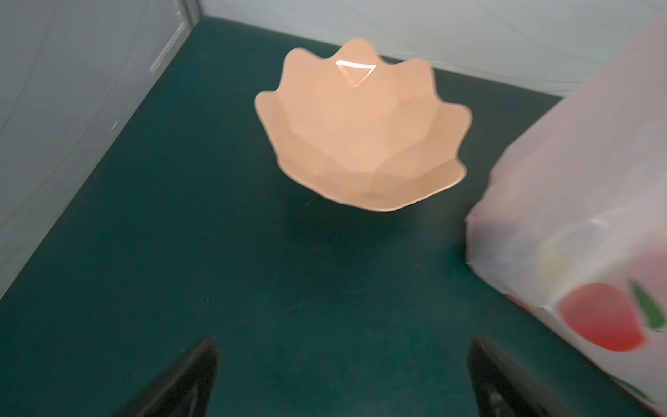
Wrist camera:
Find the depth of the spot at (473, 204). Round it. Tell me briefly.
The spot at (473, 204) sits 0.33 metres from the camera.
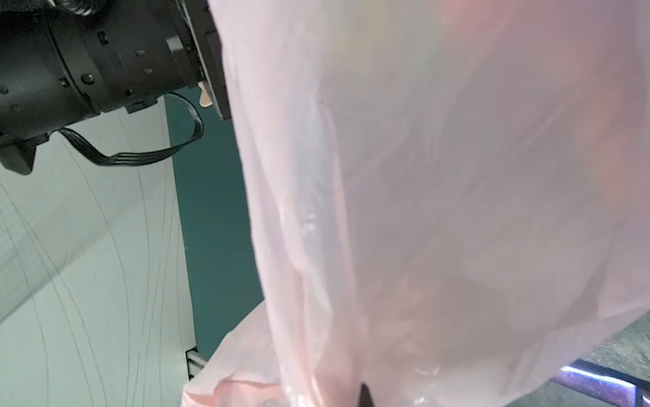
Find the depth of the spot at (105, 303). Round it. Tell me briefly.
The spot at (105, 303) sits 0.67 metres from the camera.
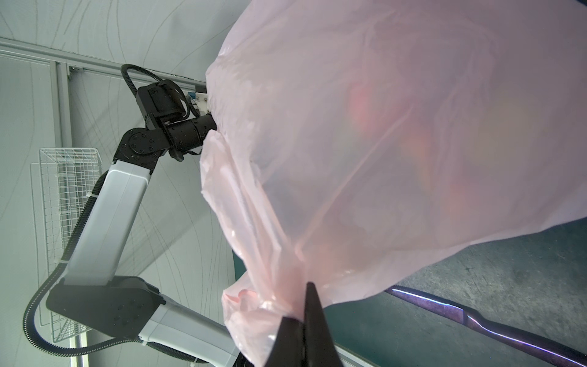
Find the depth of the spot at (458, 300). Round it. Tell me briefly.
The spot at (458, 300) sits 0.26 metres from the camera.
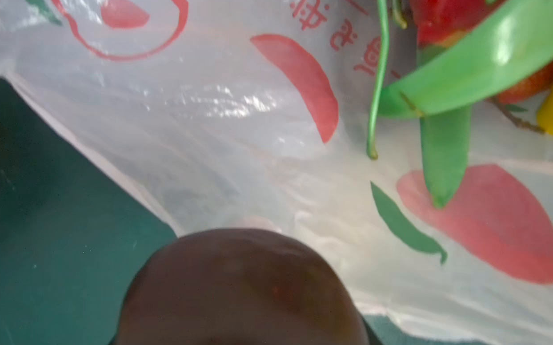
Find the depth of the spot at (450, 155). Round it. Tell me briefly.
The spot at (450, 155) sits 0.14 metres from the camera.
